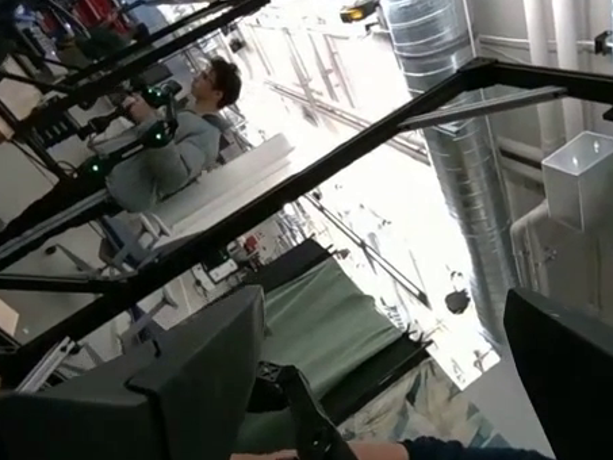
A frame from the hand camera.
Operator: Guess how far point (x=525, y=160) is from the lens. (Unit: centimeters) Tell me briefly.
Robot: The distance from the camera to point (x=525, y=160) is 273.9 cm.
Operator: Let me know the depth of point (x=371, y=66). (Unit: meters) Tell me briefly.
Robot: Point (x=371, y=66) has a depth from the camera of 3.613 m.
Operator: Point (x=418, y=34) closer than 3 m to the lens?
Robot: yes
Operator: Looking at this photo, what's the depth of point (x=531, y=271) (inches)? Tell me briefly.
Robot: Seen from the camera, point (x=531, y=271) lies at a depth of 104.7 in.
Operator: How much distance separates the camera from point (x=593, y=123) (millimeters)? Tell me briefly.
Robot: Seen from the camera, point (x=593, y=123) lies at a depth of 2057 mm.
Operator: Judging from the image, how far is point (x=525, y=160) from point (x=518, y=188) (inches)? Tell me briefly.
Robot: The Euclidean distance from point (x=525, y=160) to point (x=518, y=188) measures 13.5 in.
